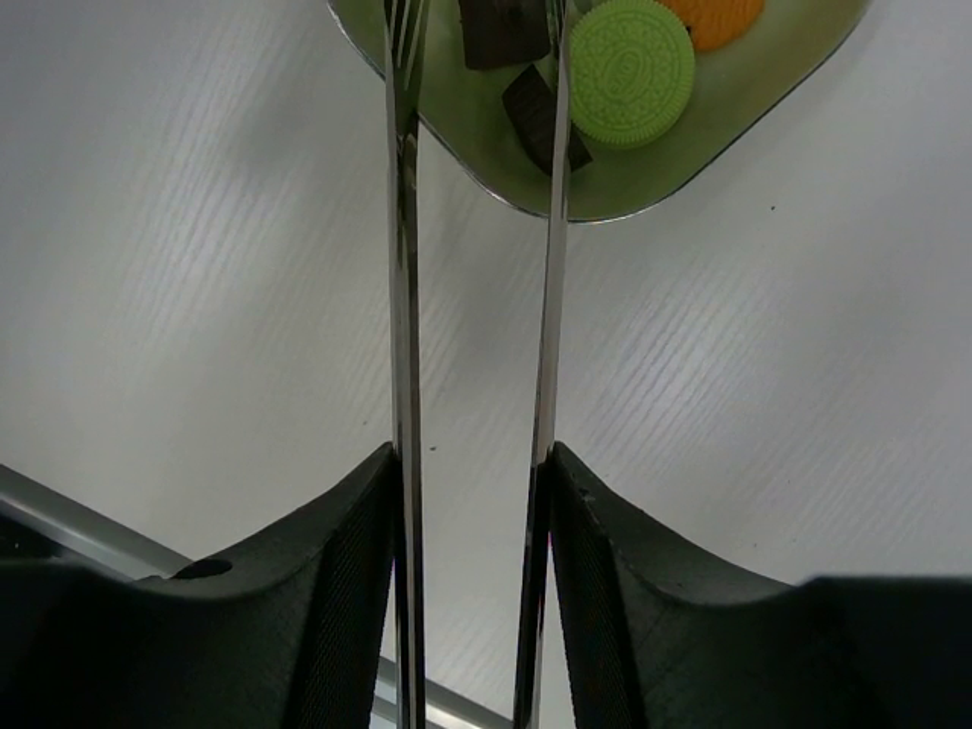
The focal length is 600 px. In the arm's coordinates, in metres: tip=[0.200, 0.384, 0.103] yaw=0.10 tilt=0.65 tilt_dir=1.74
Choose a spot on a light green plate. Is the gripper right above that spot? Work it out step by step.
Light green plate: pixel (744, 76)
Where the gripper would land: (485, 371)
Offset right in the picture ~ 0.083 m
Offset up in the picture ~ 0.102 m
Picture right, in the arm's axes = (cos(yaw), sin(yaw)) = (cos(0.10), sin(0.10)) = (0.995, 0.100)
Picture up, in the arm's axes = (-sin(yaw), cos(yaw)) = (-0.100, 0.995)
Move = offset right * picture right + offset up * picture up = 0.083 * (0.995, 0.100) + 0.102 * (-0.100, 0.995) = (0.072, 0.110) m
Target = tip + move = (0.200, 0.384) + (0.072, 0.110) = (0.272, 0.494) m
Length of the move = sqrt(0.072**2 + 0.110**2) = 0.131 m
Lined up (within 0.02 m)? 0.131 >= 0.02, so no
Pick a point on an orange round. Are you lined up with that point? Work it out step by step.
Orange round: pixel (714, 22)
Where the gripper would land: (485, 371)
Offset right in the picture ~ 0.072 m
Offset up in the picture ~ 0.118 m
Picture right, in the arm's axes = (cos(yaw), sin(yaw)) = (cos(0.10), sin(0.10)) = (0.995, 0.100)
Picture up, in the arm's axes = (-sin(yaw), cos(yaw)) = (-0.100, 0.995)
Move = offset right * picture right + offset up * picture up = 0.072 * (0.995, 0.100) + 0.118 * (-0.100, 0.995) = (0.060, 0.125) m
Target = tip + move = (0.200, 0.384) + (0.060, 0.125) = (0.260, 0.509) m
Length of the move = sqrt(0.060**2 + 0.125**2) = 0.139 m
Lined up (within 0.02 m)? 0.139 >= 0.02, so no
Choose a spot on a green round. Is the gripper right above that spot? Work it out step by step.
Green round: pixel (632, 53)
Where the gripper would land: (485, 371)
Offset right in the picture ~ 0.046 m
Offset up in the picture ~ 0.108 m
Picture right, in the arm's axes = (cos(yaw), sin(yaw)) = (cos(0.10), sin(0.10)) = (0.995, 0.100)
Picture up, in the arm's axes = (-sin(yaw), cos(yaw)) = (-0.100, 0.995)
Move = offset right * picture right + offset up * picture up = 0.046 * (0.995, 0.100) + 0.108 * (-0.100, 0.995) = (0.035, 0.112) m
Target = tip + move = (0.200, 0.384) + (0.035, 0.112) = (0.235, 0.496) m
Length of the move = sqrt(0.035**2 + 0.112**2) = 0.117 m
Lined up (within 0.02 m)? 0.117 >= 0.02, so no
